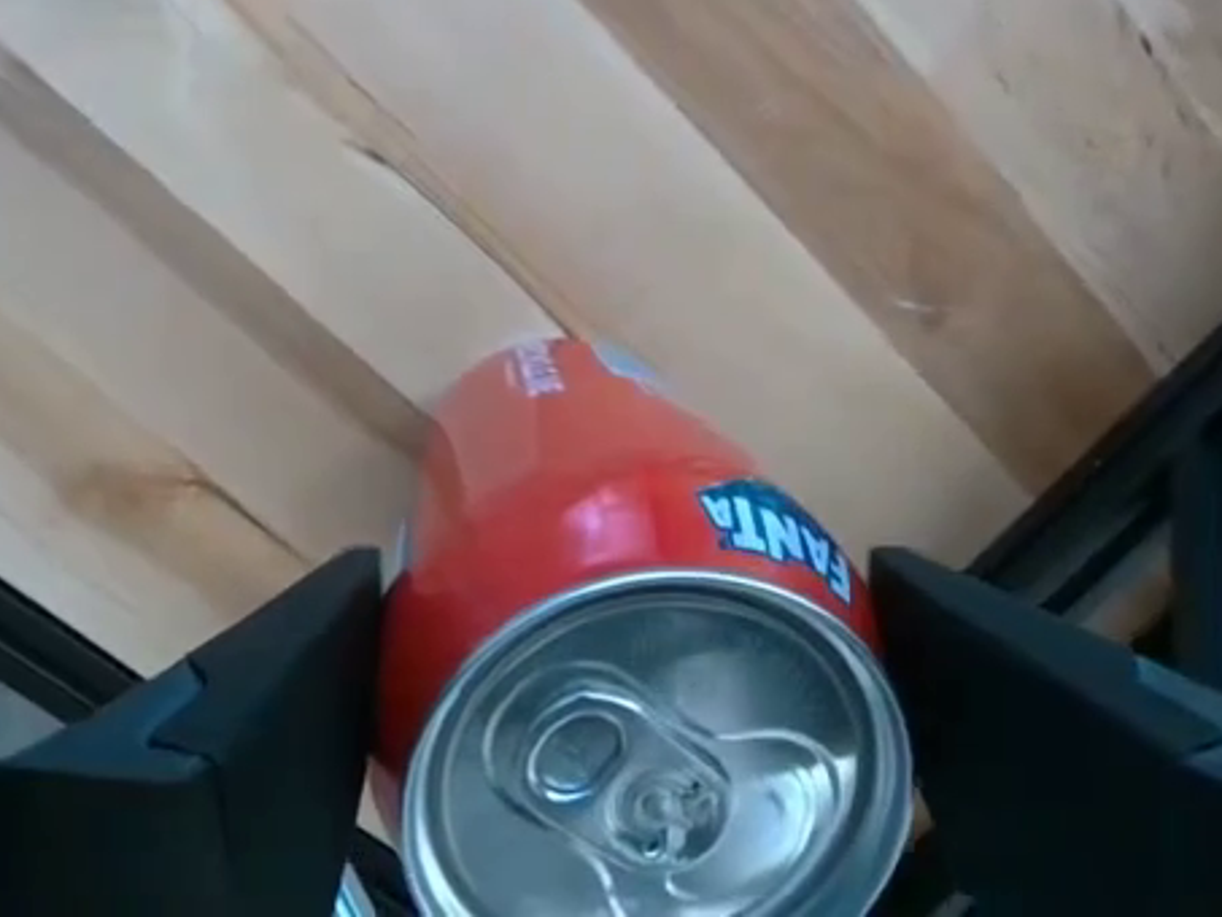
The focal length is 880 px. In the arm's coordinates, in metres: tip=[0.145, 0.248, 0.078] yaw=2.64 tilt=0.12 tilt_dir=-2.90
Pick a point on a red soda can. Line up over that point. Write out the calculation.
Red soda can: pixel (629, 659)
Spot straight below the gripper: (651, 588)
Error right in the picture ≈ -0.007 m
Error up in the picture ≈ 0.005 m, after correcting for the viewing angle (in raw pixels, the point is below the landing spot)
Picture right, in the arm's axes = (cos(yaw), sin(yaw)) = (cos(2.64), sin(2.64)) = (-0.877, 0.481)
Picture up, in the arm's axes = (-sin(yaw), cos(yaw)) = (-0.481, -0.877)
Move = error right × picture right + error up × picture up = -0.007 × (-0.877, 0.481) + 0.005 × (-0.481, -0.877) = (0.004, -0.008) m
New position = tip + move = (0.145, 0.248) + (0.004, -0.008) = (0.149, 0.240) m
Distance to move = √(0.004² + (-0.008)²) = 0.009 m
Lined up before the move (within 0.02 m)? 0.009 < 0.02, so yes
